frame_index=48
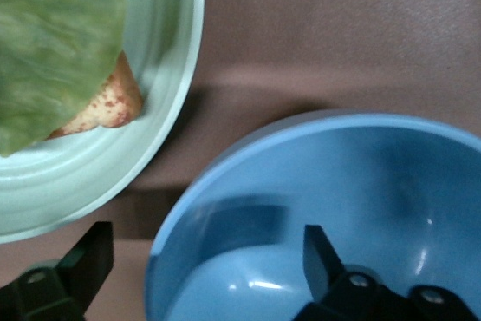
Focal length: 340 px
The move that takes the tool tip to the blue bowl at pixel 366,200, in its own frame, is 72 millimetres right, 25 millimetres up and 10 millimetres back.
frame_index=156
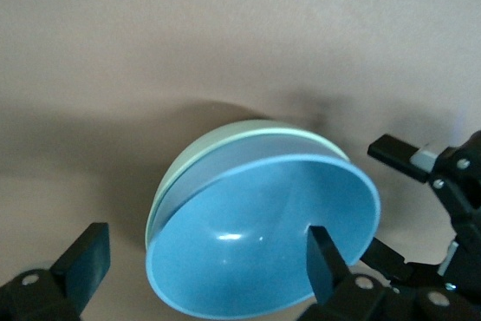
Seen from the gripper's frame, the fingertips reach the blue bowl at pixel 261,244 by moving 34 millimetres right, 40 millimetres down and 83 millimetres forward.
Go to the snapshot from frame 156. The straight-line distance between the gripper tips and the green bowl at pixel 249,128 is 65 millimetres.
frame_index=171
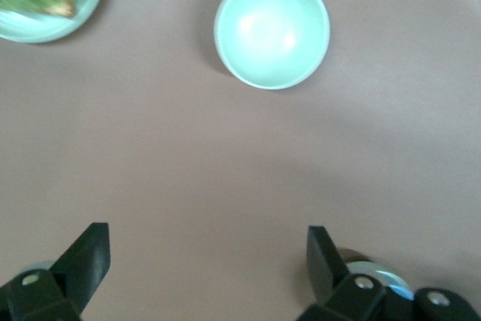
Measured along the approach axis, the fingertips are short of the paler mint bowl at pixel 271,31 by 292 millimetres.
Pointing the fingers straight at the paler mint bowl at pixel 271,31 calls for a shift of 65 millimetres right and 150 millimetres up.
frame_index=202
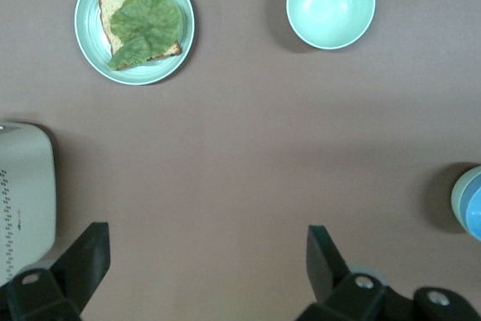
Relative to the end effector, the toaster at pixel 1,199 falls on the left.
